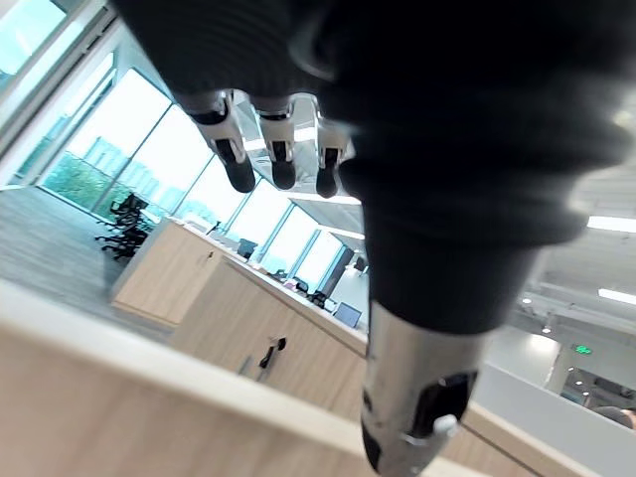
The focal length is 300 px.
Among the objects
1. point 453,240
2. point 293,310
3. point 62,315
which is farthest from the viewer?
point 293,310

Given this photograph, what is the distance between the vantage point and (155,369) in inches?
2.71

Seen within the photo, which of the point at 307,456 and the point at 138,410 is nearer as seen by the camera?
the point at 138,410

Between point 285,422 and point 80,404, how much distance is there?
0.153 ft

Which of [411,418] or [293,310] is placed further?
[293,310]

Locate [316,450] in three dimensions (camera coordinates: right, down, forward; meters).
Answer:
(-0.003, 0.067, 0.097)

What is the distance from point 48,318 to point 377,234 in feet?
0.235

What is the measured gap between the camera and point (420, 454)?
0.065 m

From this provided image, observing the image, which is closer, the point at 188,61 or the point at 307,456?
the point at 188,61

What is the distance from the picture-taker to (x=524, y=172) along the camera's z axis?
1.73 inches

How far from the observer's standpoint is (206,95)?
0.082 meters

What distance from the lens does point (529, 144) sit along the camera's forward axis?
0.137 feet

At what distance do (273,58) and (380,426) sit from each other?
7.8cm

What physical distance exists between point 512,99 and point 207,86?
0.197 ft

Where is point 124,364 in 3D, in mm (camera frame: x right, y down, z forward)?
(-44, 26, 65)

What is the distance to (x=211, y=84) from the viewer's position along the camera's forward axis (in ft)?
0.216

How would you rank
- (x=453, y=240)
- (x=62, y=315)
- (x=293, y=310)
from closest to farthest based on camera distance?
(x=453, y=240)
(x=62, y=315)
(x=293, y=310)

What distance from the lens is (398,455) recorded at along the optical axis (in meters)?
0.066

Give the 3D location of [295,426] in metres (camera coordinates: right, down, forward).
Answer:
(-0.008, 0.050, 0.082)

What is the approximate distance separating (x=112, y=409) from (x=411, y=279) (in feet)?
0.226

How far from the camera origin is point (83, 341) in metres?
0.063

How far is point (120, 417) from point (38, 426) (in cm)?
1.5

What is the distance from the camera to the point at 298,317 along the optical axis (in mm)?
537
